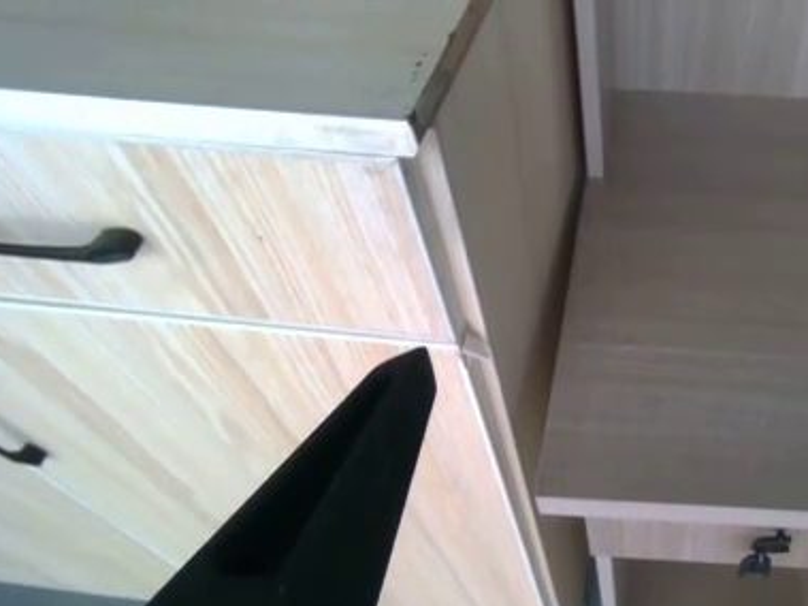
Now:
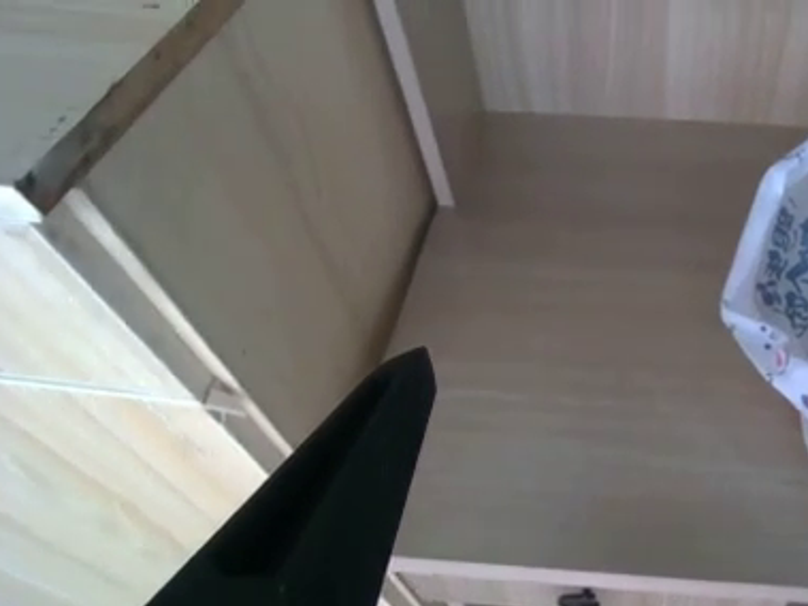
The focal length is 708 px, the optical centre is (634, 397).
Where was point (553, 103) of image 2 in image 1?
[683, 82]
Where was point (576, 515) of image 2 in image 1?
[775, 460]
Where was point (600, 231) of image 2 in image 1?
[747, 201]
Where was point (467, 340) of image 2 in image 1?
[640, 302]
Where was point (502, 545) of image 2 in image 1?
[710, 488]
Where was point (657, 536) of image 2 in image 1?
out of view
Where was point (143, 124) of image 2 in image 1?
[461, 74]
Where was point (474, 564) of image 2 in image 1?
[687, 506]
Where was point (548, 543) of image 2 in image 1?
[754, 486]
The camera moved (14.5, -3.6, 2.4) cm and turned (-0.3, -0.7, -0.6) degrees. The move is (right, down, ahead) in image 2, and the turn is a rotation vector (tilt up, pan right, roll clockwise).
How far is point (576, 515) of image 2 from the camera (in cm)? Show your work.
In image 1: (775, 460)
Lens distortion: small
Corrected for the turn = (775, 460) rotated by (0.3, 0.7, 0.6) degrees = (783, 458)
Shift in x = 783 − 576 = 207 px
Pixels from centre = 783 − 634 = 149 px
Depth = (focal length × move right − pixels from centre × move ahead) / shift = (708 × 14.5 − 149 × 2.4) / 207 = (10266 − 357.6) / 207 = 9908.4 / 207 = 47.9 cm
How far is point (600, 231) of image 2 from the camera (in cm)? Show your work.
In image 1: (747, 201)
Lens distortion: small
Corrected for the turn = (747, 201) rotated by (0.3, 0.7, 0.6) degrees = (758, 198)
Shift in x = 758 − 600 = 158 px
Pixels from centre = 758 − 634 = 124 px
Depth = (focal length × move right − pixels from centre × move ahead) / shift = (708 × 14.5 − 124 × 2.4) / 158 = (10266 − 297.6) / 158 = 9968.4 / 158 = 63.1 cm
